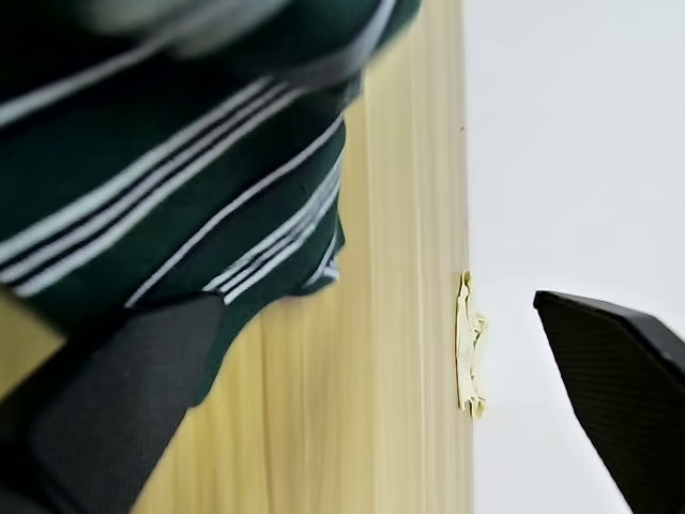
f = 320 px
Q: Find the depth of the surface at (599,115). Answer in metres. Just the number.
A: 0.55
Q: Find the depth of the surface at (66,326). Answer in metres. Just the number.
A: 0.08
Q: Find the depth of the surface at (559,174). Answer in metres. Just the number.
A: 0.58
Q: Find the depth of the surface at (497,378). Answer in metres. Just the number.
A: 0.62
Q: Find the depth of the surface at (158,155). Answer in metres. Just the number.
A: 0.09
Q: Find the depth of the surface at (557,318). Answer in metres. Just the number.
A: 0.09
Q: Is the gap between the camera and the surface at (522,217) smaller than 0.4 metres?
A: No.
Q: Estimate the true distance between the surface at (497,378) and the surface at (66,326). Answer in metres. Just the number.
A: 0.67
